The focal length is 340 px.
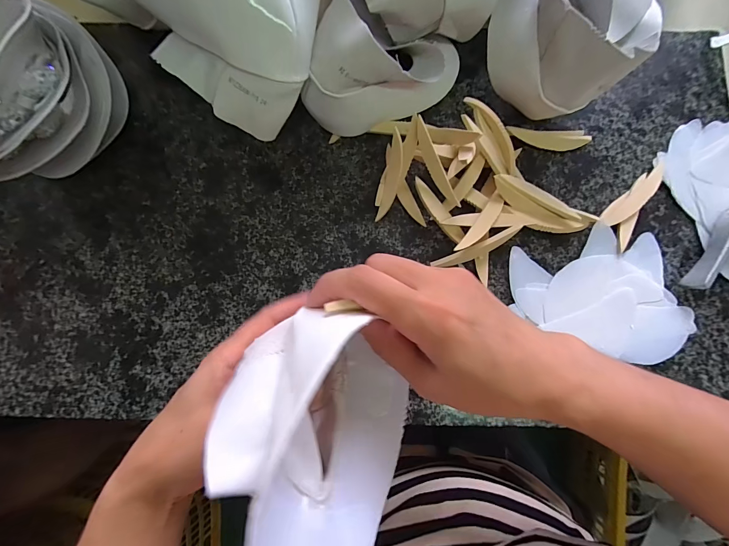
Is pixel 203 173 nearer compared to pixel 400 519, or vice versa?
pixel 400 519

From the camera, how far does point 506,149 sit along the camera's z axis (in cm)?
30.4

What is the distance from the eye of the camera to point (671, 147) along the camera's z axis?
0.322 metres

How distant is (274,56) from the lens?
231mm

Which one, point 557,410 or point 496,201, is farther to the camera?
point 496,201

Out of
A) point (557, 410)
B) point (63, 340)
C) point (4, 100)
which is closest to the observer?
point (557, 410)

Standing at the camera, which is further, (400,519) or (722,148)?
(722,148)

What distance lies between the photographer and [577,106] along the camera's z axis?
0.925 feet

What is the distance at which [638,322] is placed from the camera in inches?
11.65

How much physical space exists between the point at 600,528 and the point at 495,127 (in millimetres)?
954

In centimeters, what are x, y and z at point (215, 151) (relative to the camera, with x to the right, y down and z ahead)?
(-14.2, -11.6, 32.8)

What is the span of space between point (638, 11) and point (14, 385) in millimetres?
603

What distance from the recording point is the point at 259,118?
0.849ft

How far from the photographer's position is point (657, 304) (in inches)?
11.79

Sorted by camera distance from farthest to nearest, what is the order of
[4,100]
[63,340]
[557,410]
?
1. [63,340]
2. [4,100]
3. [557,410]

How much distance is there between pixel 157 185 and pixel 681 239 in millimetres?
488

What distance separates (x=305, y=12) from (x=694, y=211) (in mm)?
371

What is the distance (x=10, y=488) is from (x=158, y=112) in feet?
2.230

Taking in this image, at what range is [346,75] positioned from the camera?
0.253 m

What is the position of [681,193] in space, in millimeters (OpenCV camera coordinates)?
(291, -73, 316)

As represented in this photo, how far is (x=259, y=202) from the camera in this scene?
12.66 inches

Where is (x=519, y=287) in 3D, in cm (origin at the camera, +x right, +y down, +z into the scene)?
(13.5, 1.3, 30.0)

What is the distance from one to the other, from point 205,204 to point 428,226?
20.9 cm
